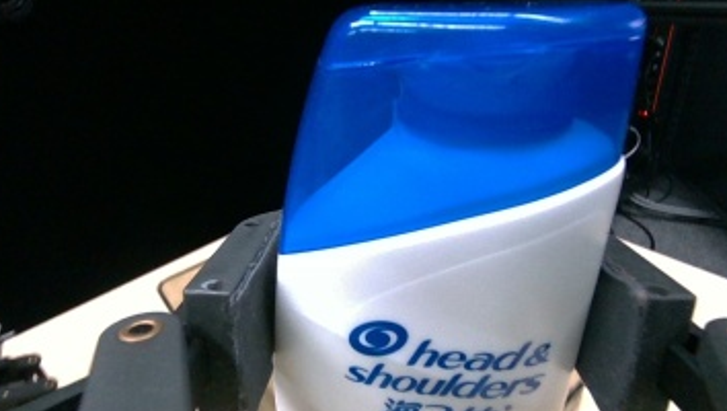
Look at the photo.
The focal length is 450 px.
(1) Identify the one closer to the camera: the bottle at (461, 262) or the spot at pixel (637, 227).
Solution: Pretty sure it's the bottle at (461, 262).
